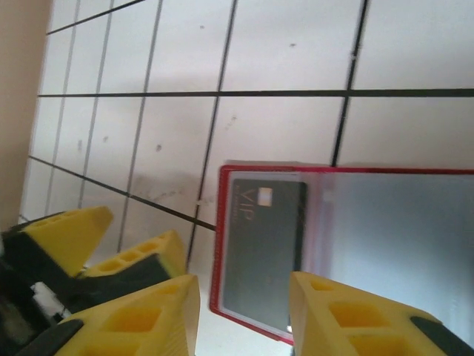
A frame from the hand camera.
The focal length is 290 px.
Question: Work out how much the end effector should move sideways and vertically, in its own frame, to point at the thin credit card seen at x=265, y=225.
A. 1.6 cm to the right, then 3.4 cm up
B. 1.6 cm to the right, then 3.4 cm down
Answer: B

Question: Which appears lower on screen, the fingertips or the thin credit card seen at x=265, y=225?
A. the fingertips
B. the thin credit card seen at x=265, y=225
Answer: A

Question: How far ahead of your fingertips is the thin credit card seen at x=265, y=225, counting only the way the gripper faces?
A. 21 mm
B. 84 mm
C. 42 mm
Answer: B

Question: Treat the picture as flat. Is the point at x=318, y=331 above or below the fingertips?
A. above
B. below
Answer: B

